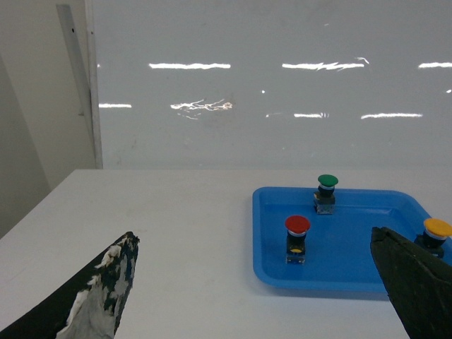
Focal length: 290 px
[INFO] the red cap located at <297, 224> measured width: 3.6cm
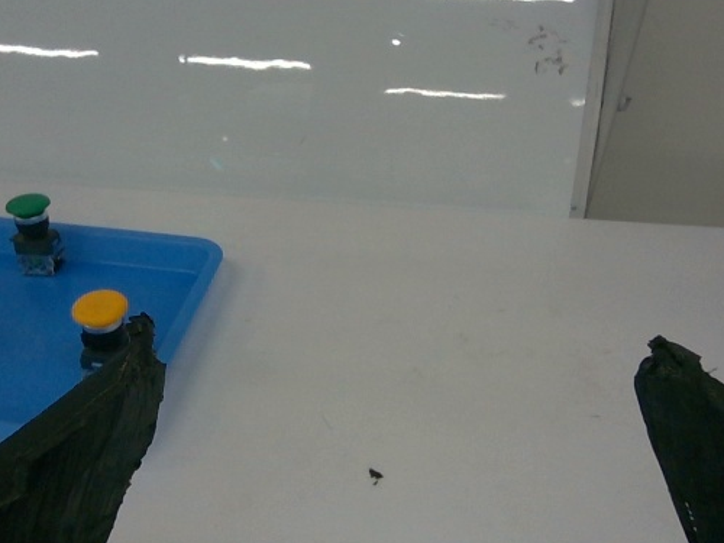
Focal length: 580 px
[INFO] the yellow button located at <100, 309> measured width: 3.7cm
